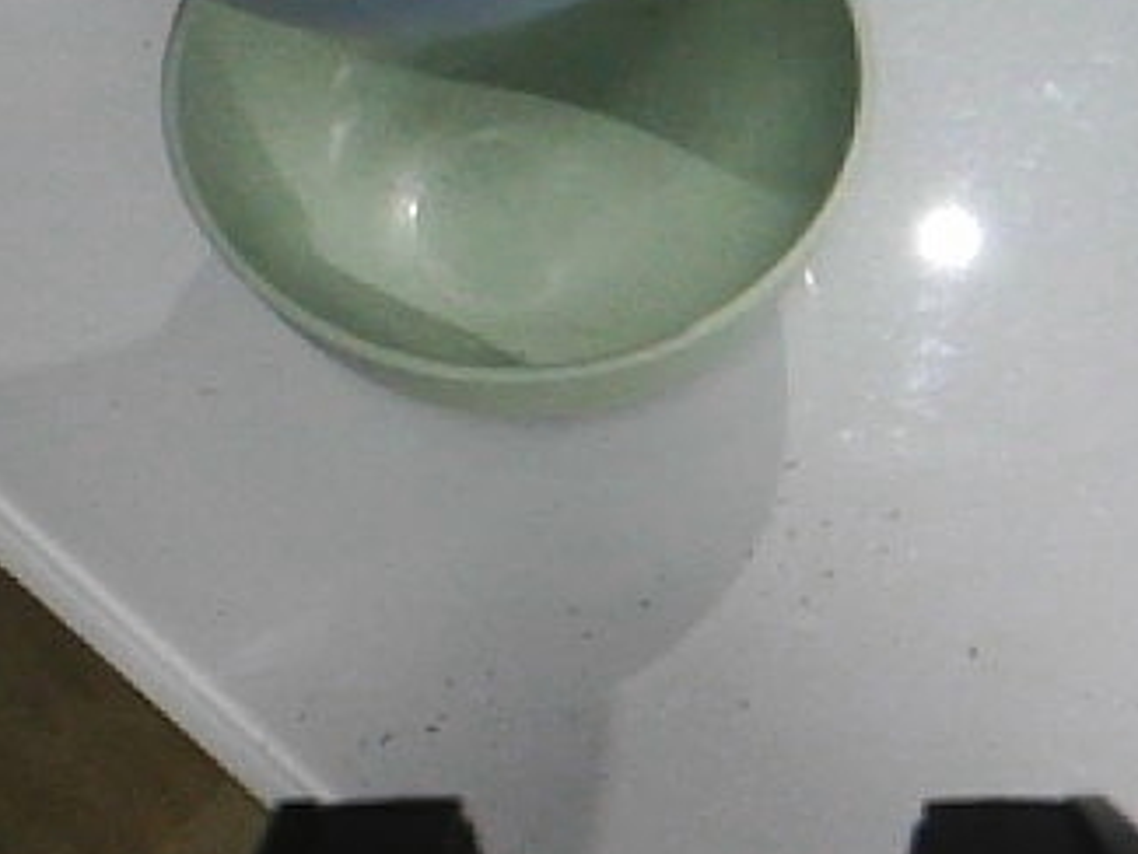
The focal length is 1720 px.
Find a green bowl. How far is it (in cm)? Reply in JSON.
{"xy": [537, 218], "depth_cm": 37.0}
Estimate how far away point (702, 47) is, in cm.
36.7
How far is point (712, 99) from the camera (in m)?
0.368
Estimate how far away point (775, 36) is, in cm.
35.0
